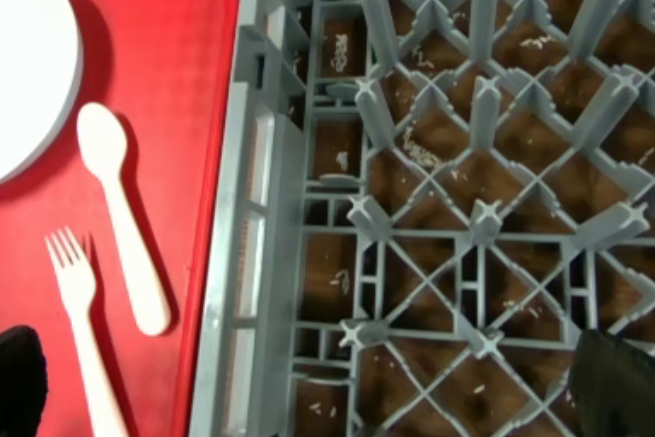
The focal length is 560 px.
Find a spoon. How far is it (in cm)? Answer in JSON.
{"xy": [103, 142], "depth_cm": 36.9}
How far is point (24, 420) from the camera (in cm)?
8.8
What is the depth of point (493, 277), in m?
0.28
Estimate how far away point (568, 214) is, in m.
0.29
